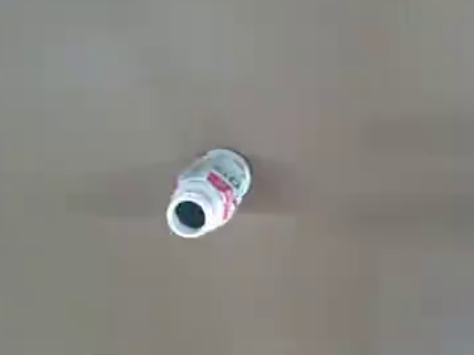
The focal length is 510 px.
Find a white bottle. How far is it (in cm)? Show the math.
Location: (212, 186)
Edges: (179, 176), (234, 211)
Size in the image = sqrt((234 - 179)**2 + (211 - 176)**2) = 65 px
Actual size ~ 6.1 cm
Depth = focal length * actual size / size in the image = 510 * 6.1 / 65 = 47.9 cm
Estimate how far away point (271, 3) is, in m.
0.573
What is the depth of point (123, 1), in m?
0.572
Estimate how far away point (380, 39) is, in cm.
58.2
